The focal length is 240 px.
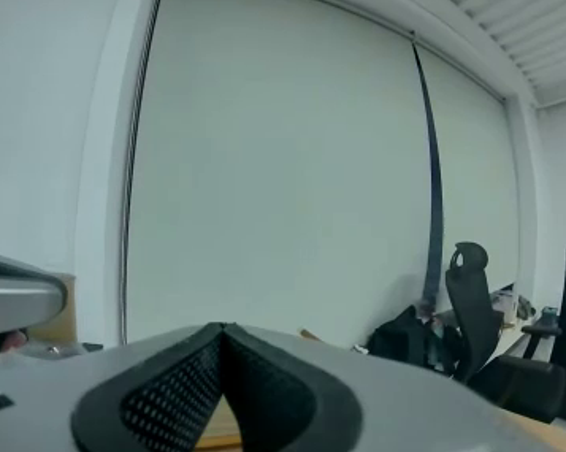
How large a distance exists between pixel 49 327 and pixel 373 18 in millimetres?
2346

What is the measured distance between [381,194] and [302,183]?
506mm

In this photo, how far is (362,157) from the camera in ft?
4.07

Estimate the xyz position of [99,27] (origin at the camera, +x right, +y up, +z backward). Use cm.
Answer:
(-63.0, 73.5, -53.1)

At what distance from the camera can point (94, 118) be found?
0.54 metres

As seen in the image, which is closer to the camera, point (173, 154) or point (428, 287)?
point (173, 154)

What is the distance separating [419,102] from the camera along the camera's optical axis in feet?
4.89

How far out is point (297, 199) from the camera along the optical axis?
106.4 centimetres

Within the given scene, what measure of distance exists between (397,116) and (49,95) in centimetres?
173.6

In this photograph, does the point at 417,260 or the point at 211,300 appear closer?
the point at 211,300

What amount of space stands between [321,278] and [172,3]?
1.52m

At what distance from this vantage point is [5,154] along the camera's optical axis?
1.382 feet

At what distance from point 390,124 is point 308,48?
64.1 cm

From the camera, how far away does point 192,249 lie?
86.3cm

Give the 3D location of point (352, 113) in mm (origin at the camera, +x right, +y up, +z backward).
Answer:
(390, 586, -1215)

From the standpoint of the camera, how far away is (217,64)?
0.90 meters

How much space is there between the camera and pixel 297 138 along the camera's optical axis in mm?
1061

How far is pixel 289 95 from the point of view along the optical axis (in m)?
1.05

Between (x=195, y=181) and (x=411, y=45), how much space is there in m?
1.91

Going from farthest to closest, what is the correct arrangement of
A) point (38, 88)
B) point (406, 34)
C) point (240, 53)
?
point (406, 34) > point (240, 53) > point (38, 88)

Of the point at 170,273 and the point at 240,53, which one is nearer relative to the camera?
the point at 170,273

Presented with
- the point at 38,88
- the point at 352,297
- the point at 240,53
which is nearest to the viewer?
the point at 38,88

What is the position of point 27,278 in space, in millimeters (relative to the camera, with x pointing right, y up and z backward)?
(-159, -39, -97)
